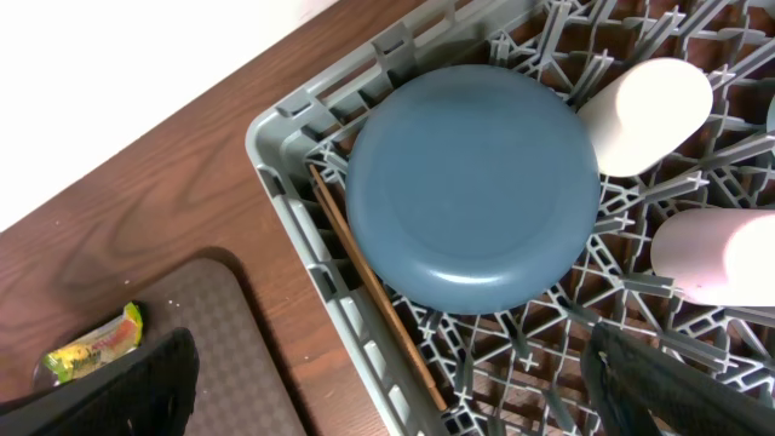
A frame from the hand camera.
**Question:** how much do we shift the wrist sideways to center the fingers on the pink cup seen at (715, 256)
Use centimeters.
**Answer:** It's 21.0 centimeters right.

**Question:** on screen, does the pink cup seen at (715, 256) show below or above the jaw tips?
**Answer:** The pink cup seen at (715, 256) appears above the jaw tips in the picture.

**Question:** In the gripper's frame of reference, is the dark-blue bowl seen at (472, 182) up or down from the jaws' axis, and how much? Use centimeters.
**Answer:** Move 2.0 centimeters down.

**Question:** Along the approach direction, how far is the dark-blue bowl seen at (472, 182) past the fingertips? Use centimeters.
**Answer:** Around 18.6 centimeters to go.

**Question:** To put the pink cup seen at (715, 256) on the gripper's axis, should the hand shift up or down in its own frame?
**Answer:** Go down.

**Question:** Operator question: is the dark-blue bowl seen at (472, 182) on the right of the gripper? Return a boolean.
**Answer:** true

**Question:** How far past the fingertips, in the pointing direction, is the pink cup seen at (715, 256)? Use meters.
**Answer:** About 0.145 meters along the axis.

